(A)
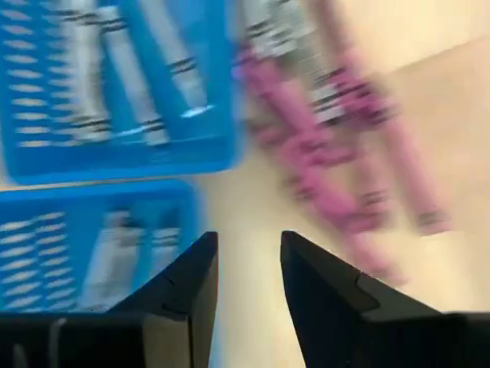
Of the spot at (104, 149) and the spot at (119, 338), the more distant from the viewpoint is the spot at (104, 149).
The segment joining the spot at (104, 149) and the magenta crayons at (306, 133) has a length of 12cm.
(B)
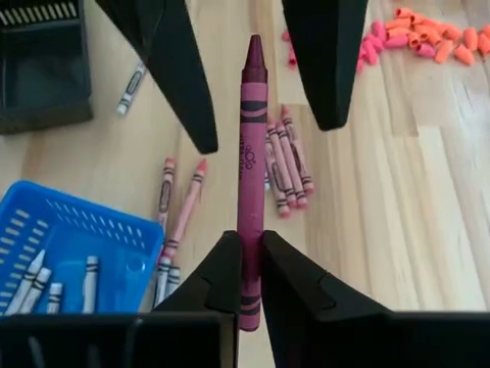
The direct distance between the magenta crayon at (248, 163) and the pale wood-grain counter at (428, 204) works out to 27cm.
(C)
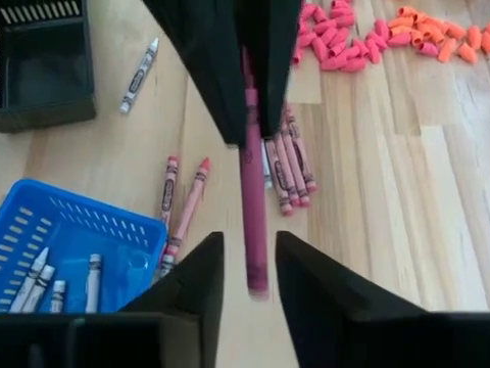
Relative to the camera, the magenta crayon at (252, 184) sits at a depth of 12cm.
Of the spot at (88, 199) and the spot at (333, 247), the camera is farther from the spot at (333, 247).
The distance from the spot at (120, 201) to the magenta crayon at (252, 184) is 19cm.
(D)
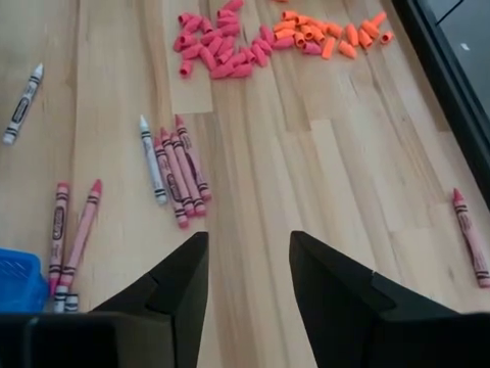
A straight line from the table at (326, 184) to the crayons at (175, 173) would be 14cm long.
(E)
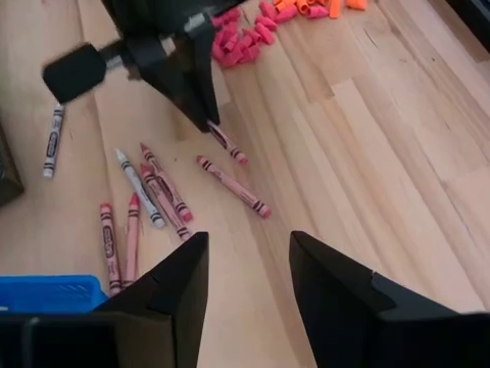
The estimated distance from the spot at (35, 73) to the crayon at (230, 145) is 25cm.
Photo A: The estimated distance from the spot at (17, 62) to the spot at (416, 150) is 21cm.
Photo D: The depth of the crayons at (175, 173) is 30cm.
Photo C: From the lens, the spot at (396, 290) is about 28cm away.
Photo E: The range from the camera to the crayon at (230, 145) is 31cm.
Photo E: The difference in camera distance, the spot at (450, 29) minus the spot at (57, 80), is 16cm.
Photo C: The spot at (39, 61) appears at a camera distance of 32cm.
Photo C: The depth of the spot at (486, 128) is 35cm.
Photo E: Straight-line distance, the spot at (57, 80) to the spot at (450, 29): 38cm.
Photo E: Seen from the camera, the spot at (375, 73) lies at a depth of 34cm.
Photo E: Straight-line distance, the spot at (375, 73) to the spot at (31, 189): 36cm.
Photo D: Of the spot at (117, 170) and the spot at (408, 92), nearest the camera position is the spot at (117, 170).
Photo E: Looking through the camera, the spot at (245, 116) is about 33cm away.
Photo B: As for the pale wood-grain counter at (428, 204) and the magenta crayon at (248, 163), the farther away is the pale wood-grain counter.
